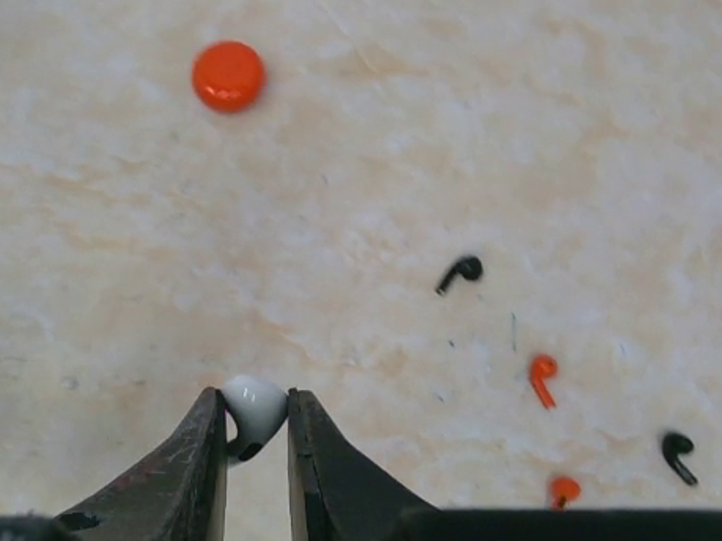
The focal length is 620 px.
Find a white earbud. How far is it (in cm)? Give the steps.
Pixel: (257, 403)
Opposite edges: (251, 377), (259, 449)
Size in the image = √((259 − 251)² + (449 − 377)²) = 72 px
Real size ≈ 1.7 cm
Depth = focal length × real size / size in the image = 620 × 1.7 / 72 = 14.6 cm
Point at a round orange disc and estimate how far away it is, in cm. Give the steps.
Pixel: (228, 73)
Opposite edges: (203, 51), (253, 101)
Size in the image = √((253 − 203)² + (101 − 51)²) = 71 px
Real size ≈ 4.8 cm
Depth = focal length × real size / size in the image = 620 × 4.8 / 71 = 41.9 cm
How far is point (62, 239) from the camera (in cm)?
39.9
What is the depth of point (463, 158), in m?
0.406
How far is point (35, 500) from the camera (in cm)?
36.0
